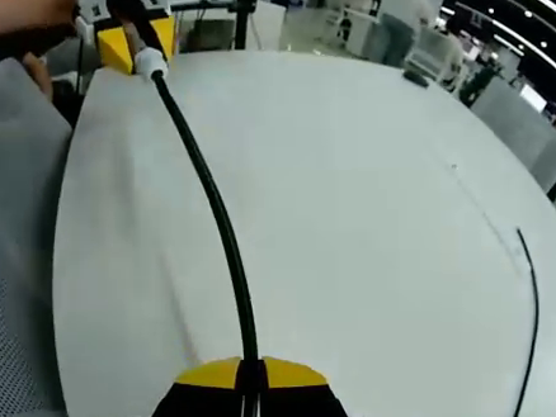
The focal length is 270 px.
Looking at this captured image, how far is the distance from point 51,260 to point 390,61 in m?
3.86

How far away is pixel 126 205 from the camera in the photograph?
0.766ft

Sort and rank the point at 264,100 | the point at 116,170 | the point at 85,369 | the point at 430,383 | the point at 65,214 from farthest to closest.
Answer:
1. the point at 264,100
2. the point at 116,170
3. the point at 65,214
4. the point at 430,383
5. the point at 85,369

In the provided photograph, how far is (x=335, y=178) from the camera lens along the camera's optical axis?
1.037 ft

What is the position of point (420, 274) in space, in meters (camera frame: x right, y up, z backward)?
(0.152, -0.065, -0.247)

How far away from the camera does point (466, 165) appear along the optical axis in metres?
0.45

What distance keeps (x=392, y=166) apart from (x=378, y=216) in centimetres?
11.6

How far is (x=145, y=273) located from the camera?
193mm

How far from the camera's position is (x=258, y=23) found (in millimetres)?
1768

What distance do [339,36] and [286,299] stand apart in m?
4.99

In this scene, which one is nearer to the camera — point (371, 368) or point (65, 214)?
point (371, 368)

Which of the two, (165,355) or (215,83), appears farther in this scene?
(215,83)

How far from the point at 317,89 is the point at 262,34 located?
1809 millimetres

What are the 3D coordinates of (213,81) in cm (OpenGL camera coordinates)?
(-11.0, 23.7, -44.7)

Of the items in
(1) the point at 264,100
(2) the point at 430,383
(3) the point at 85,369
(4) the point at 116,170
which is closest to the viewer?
(3) the point at 85,369

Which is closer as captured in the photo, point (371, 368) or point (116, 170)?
point (371, 368)

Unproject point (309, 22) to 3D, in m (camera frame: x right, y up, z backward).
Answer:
(0.749, 3.672, -4.359)

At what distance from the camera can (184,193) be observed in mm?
257

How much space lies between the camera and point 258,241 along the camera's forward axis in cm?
23.6

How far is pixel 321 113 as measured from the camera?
42.6 cm

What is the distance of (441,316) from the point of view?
21.8cm

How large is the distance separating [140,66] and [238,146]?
0.590 feet

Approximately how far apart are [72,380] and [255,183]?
0.25 m
